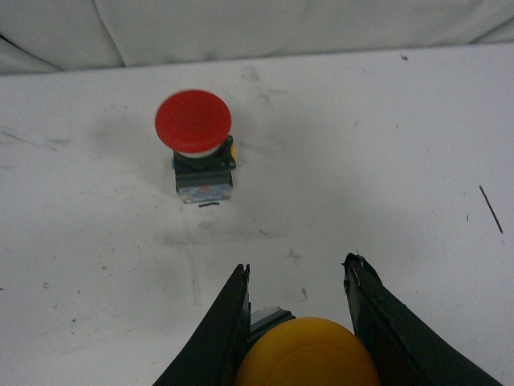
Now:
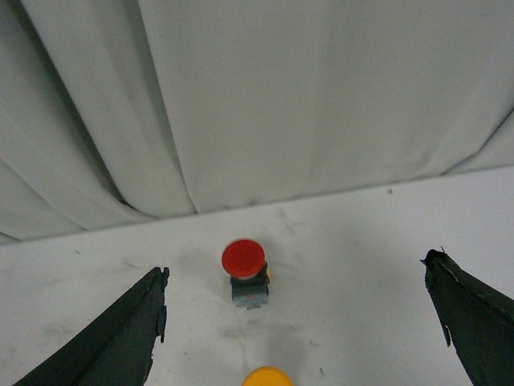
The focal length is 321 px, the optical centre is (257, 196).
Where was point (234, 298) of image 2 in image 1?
[179, 190]
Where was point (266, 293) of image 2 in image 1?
[228, 185]
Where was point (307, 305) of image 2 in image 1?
[286, 203]
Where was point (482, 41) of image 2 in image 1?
out of view
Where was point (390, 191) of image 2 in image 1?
[405, 58]
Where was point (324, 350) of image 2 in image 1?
[308, 264]
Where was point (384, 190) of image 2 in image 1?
[397, 55]
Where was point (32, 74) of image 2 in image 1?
out of view
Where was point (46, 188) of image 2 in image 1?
out of view
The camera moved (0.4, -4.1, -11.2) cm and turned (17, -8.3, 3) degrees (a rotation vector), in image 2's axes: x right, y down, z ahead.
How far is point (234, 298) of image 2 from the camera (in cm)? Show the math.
Match in image 1: (179, 190)
Lens distortion: small
Corrected for the turn = (179, 190) rotated by (-17, 8.3, -3) degrees = (227, 290)
Shift in y = 290 - 298 = -8 px, too small to triangulate
Depth ≈ 30.9 cm
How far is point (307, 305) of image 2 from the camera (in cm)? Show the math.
Match in image 1: (286, 203)
Lens distortion: small
Corrected for the turn = (286, 203) rotated by (-17, 8.3, -3) degrees = (340, 300)
Shift in x = 340 - 307 = 33 px
Pixels from centre = 340 - 257 = 83 px
Depth = (focal length * move right - pixels from centre * move ahead) / shift = (321 * 0.4 - 83 * (-11.2)) / 33 = (128.4 - (-929.6)) / 33 = 1058 / 33 = 32.1 cm
